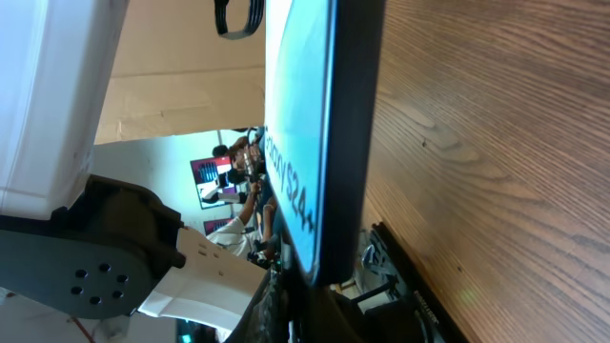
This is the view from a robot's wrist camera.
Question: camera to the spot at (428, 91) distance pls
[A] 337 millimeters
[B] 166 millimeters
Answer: A

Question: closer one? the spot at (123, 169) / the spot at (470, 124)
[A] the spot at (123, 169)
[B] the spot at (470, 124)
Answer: B

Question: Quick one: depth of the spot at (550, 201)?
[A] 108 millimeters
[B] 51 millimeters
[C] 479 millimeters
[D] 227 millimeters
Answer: D

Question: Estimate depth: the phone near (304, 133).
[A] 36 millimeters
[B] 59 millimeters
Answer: B

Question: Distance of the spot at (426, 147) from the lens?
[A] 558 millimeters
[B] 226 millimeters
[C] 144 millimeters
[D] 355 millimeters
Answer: D

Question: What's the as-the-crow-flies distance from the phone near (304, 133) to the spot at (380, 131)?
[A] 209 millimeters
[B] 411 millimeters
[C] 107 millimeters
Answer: B

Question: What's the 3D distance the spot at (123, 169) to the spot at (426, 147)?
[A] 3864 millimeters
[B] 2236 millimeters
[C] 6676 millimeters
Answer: A

